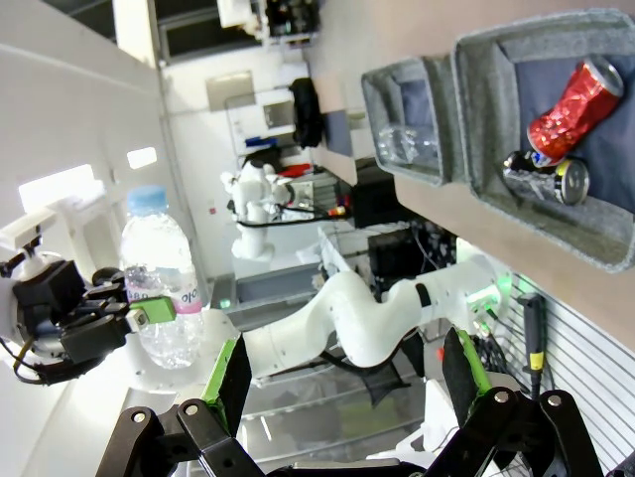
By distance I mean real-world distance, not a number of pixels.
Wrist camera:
the point at (595, 52) → the point at (210, 91) length = 6.0 m
the point at (264, 306) → the point at (468, 235) length = 4.9 m
the point at (65, 227) → the point at (119, 459) length = 2.6 m
distant one of the point at (468, 235), the point at (65, 227) = the point at (65, 227)
the point at (264, 306) depth from viewpoint = 5.3 m
farther object (the point at (119, 459) | the point at (595, 52)) = the point at (595, 52)
